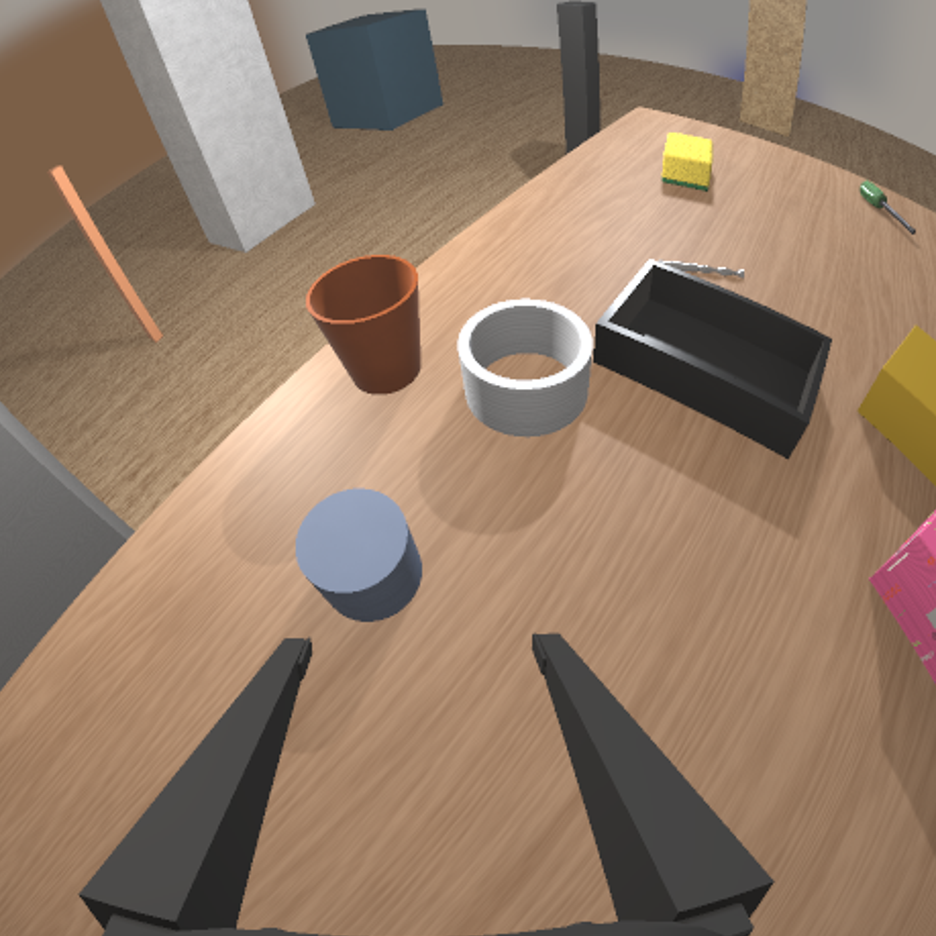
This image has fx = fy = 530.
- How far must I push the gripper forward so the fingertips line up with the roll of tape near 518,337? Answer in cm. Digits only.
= 26.6
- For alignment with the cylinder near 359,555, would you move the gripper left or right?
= left
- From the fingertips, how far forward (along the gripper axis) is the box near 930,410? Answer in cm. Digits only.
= 11.4
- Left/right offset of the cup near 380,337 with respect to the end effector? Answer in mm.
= 26 left
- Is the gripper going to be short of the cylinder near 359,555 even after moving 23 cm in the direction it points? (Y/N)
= N.
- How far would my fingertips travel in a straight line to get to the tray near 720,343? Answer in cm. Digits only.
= 36.5
